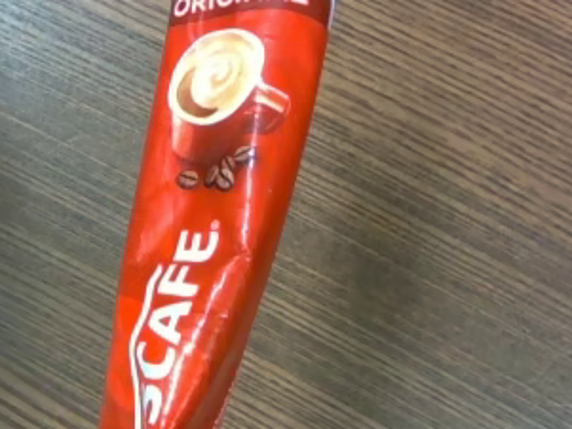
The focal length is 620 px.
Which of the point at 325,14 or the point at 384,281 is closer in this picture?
the point at 325,14

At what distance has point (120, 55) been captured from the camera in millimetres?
208

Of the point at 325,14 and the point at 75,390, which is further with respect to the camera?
the point at 75,390

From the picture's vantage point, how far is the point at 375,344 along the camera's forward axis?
207mm

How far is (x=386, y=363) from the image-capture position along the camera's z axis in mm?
207

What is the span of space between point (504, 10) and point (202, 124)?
6.26 inches

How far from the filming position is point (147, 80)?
20.8 centimetres

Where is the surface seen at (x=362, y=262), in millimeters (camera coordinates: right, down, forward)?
(24, 16, 210)

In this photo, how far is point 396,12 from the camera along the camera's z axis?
0.720ft

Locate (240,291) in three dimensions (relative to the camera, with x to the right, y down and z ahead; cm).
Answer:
(-0.7, 1.1, 9.0)

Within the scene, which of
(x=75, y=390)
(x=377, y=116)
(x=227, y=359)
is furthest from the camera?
(x=377, y=116)

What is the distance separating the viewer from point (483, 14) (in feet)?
0.730

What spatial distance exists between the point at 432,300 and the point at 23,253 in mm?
136

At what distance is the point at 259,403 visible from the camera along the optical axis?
201 mm

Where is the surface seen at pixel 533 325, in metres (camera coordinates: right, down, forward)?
(0.077, 0.036, 0.214)

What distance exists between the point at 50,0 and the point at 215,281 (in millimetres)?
161

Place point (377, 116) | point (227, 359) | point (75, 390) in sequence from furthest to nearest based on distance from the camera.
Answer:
point (377, 116), point (75, 390), point (227, 359)

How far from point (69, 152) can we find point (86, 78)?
0.026 m

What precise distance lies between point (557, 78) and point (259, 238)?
0.166 metres

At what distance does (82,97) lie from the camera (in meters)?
0.205

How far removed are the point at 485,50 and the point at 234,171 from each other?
153mm

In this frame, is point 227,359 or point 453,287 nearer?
point 227,359

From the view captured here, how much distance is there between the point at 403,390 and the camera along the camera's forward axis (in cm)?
20.7
